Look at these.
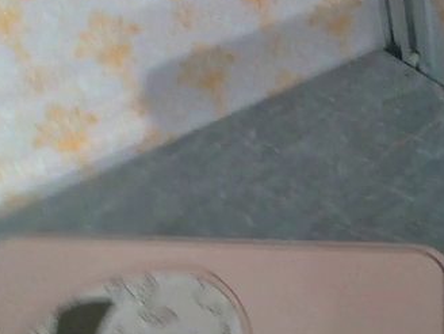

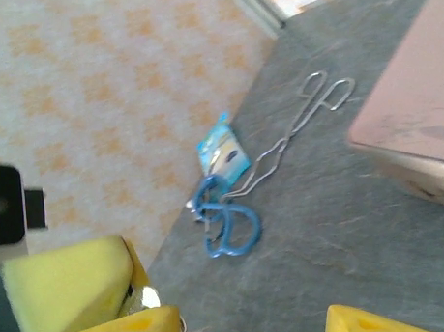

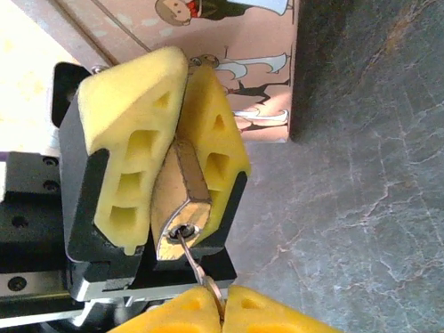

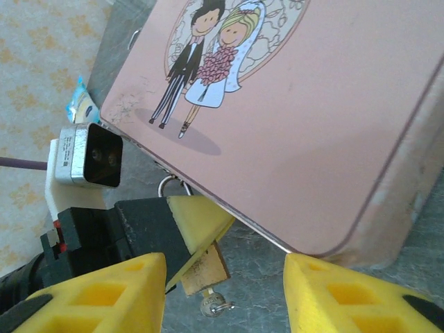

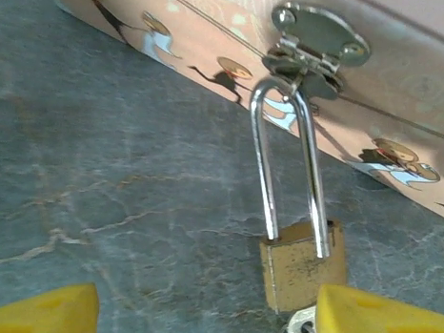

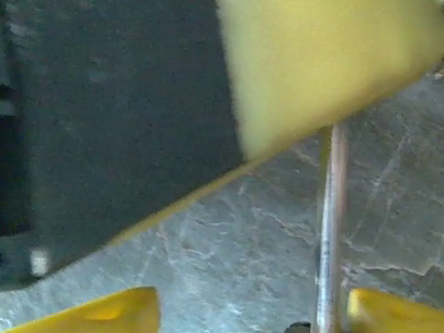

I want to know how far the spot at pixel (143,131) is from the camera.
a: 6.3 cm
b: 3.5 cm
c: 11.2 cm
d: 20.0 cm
a: 6.3 cm
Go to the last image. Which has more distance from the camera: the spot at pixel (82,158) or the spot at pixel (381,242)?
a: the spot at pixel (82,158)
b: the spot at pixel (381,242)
b: the spot at pixel (381,242)
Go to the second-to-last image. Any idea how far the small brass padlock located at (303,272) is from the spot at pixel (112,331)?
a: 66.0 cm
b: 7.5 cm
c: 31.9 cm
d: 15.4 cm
b: 7.5 cm
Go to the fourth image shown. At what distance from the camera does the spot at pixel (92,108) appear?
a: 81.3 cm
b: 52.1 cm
b: 52.1 cm
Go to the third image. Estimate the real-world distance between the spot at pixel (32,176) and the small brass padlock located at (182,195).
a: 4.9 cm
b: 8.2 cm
b: 8.2 cm
